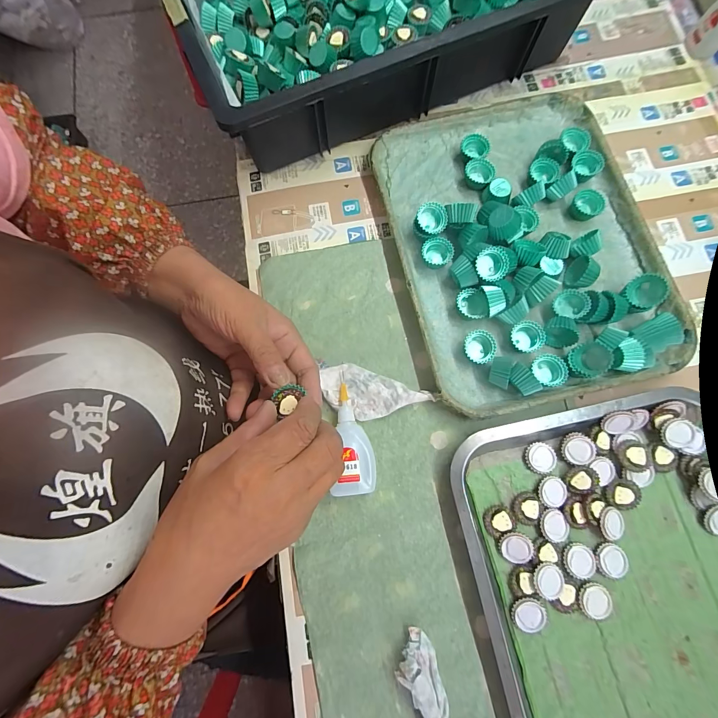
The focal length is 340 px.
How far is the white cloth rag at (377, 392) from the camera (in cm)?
33.9
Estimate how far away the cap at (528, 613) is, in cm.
29.2
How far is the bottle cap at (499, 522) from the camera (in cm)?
30.9
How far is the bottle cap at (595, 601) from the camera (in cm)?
29.2
